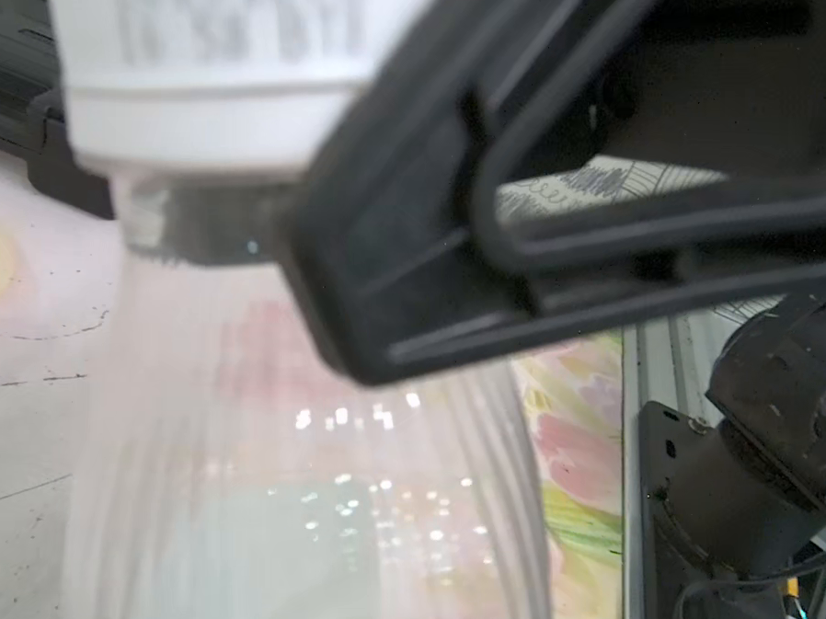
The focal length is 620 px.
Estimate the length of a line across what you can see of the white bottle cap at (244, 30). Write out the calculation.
Real span ≈ 2.8 cm
Opposite edges: (57, 41), (413, 21)
Span in the image = √((413 − 57)² + (41 − 21)²) = 357 px
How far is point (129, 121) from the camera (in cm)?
4.7
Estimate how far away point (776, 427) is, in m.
0.265
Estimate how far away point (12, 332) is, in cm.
34.0
